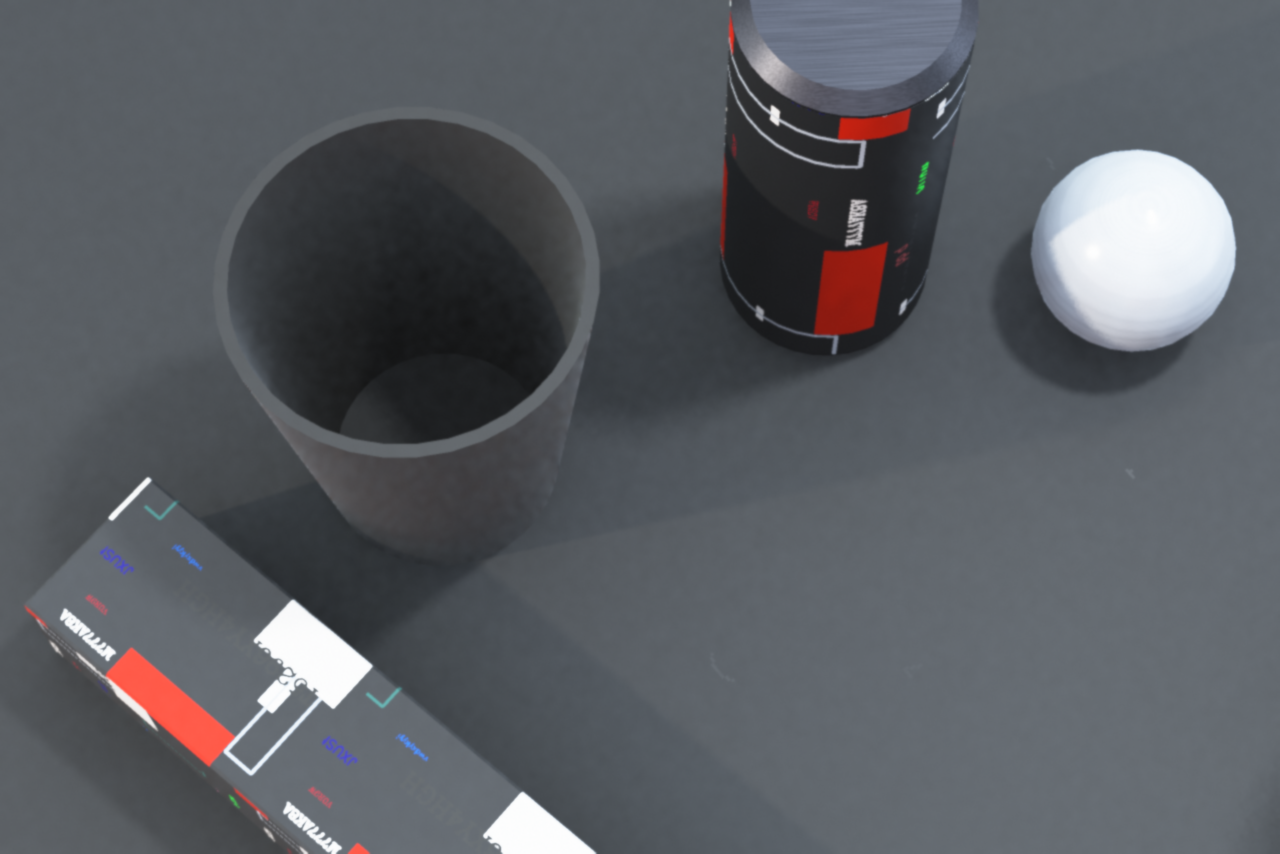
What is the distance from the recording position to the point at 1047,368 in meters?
0.699

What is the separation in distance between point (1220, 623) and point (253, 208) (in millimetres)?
255

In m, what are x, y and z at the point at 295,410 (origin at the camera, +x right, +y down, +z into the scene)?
(-0.080, -0.004, 0.644)

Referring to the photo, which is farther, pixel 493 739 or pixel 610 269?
pixel 610 269

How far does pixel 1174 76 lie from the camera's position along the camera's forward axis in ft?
2.394

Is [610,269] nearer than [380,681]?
No

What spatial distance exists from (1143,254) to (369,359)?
0.627 ft

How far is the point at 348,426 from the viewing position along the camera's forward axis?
69.0cm

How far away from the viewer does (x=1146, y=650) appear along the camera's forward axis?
0.671 meters

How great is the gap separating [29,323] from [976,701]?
258 mm

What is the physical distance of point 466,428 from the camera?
0.689 m

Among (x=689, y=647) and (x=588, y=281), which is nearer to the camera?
(x=588, y=281)

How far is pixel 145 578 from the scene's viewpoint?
64.2cm

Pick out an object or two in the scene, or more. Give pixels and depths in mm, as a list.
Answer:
- can (837, 162): 599 mm

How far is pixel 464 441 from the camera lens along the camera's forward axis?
57.9 cm

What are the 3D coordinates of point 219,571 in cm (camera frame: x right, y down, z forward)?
(-9.8, 3.4, 64.3)

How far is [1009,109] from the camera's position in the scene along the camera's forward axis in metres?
0.727

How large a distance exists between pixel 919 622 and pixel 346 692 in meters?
0.142
